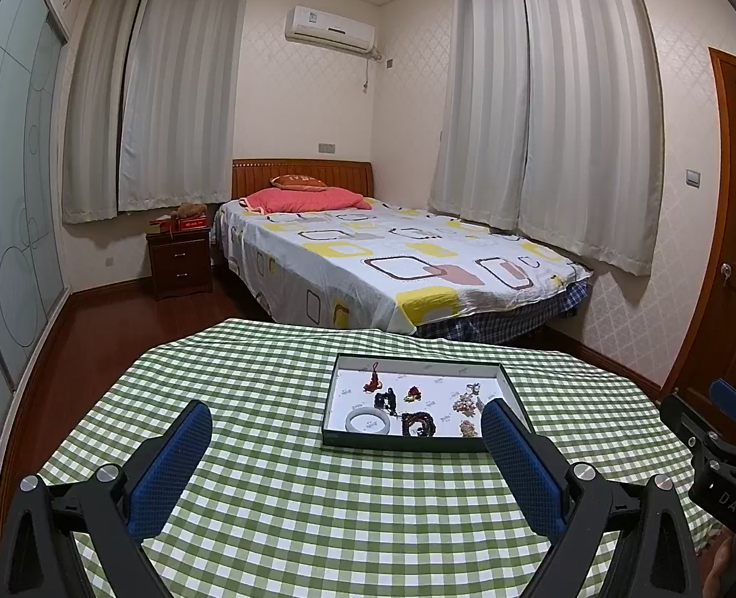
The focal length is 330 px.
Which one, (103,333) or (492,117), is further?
(492,117)

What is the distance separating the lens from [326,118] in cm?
261.6

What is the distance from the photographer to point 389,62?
2.49m

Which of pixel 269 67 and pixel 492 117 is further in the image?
pixel 269 67

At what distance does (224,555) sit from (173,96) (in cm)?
257.8

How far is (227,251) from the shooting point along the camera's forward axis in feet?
6.52

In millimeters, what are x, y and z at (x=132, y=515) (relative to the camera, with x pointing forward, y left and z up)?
(51, 57, -53)

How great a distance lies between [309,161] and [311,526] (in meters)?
2.77

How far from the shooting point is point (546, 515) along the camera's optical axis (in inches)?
2.48

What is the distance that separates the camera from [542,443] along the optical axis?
0.272 feet

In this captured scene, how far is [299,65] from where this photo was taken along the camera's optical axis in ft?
7.41

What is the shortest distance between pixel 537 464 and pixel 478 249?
59.05 inches

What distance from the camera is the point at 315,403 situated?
0.51 metres

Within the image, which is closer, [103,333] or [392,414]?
[392,414]

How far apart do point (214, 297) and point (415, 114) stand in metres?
2.16

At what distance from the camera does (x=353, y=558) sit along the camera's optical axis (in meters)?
0.27

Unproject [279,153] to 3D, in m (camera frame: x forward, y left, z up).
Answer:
(2.495, 0.725, 1.232)

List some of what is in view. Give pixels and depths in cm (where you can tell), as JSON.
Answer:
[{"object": "desk", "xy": [294, 527], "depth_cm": 29.9}, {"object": "smooth pale bangle", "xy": [370, 422]}, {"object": "dark beaded strand", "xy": [419, 424]}, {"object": "red tasselled charm", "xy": [374, 381], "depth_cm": 58.2}]
